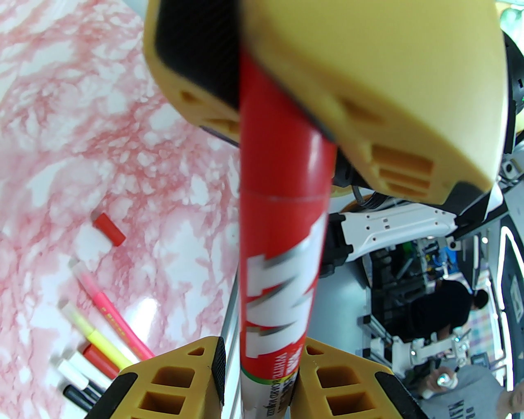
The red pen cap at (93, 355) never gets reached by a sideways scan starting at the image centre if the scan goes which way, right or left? Right.
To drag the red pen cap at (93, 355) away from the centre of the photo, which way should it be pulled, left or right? Left.
